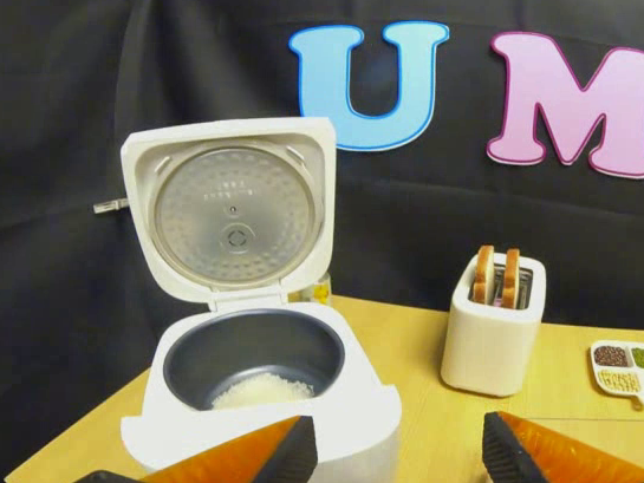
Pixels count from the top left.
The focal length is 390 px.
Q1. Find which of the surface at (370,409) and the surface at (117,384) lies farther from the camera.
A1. surface at (117,384)

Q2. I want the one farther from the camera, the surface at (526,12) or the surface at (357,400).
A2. surface at (526,12)

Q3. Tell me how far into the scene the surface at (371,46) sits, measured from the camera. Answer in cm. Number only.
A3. 62.9

